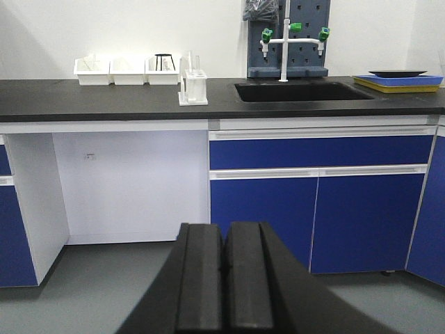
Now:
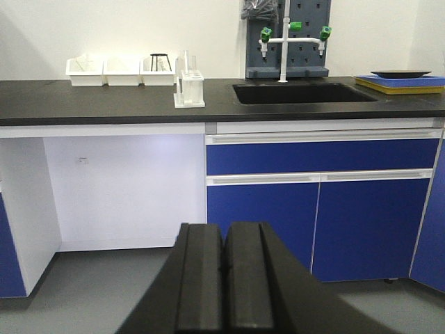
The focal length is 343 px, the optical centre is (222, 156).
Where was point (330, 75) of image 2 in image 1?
[329, 75]
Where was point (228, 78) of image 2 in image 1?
[230, 77]
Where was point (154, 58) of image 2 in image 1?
[158, 58]
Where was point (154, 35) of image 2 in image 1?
[158, 35]
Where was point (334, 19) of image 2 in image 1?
[333, 20]
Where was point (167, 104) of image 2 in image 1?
[172, 101]
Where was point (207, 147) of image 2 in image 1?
[210, 142]
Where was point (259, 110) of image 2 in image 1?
[260, 108]
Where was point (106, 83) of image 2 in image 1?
[113, 82]
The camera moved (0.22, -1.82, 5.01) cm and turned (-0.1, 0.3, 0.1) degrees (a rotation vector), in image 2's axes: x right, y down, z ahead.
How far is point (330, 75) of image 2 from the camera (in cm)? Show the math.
Same point in image 1: (329, 75)
Lens distortion: small
With the camera's turn undone = (329, 75) rotated by (0.1, -0.3, -0.1) degrees = (327, 74)
Parallax in x = 327 - 330 = -3 px, too small to triangulate
Depth ≈ 181.9 cm
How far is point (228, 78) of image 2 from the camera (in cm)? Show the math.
Same point in image 1: (230, 77)
Lens distortion: small
With the camera's turn undone = (230, 77) rotated by (0.1, -0.3, -0.1) degrees = (228, 76)
Parallax in y = 76 - 78 = -2 px, too small to triangulate
Depth ≈ 177.3 cm
